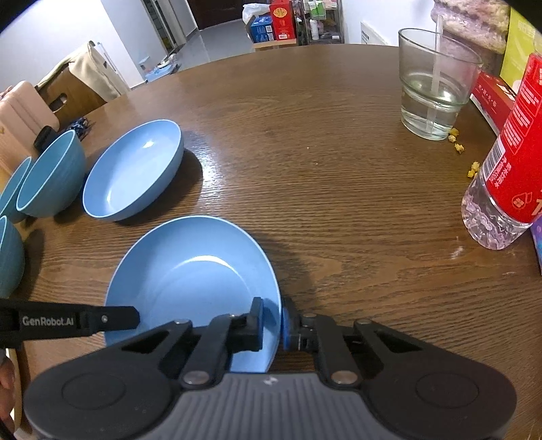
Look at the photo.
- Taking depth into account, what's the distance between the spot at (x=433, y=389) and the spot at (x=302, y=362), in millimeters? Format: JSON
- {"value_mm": 112}
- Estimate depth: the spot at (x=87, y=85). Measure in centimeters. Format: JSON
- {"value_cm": 47.3}
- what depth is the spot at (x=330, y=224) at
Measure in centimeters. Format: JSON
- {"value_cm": 18.9}
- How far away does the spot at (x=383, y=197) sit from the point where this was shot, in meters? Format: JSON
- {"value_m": 0.191}
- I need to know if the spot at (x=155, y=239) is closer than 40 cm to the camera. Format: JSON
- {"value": true}
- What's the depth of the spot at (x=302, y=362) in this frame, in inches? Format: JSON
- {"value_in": 5.8}
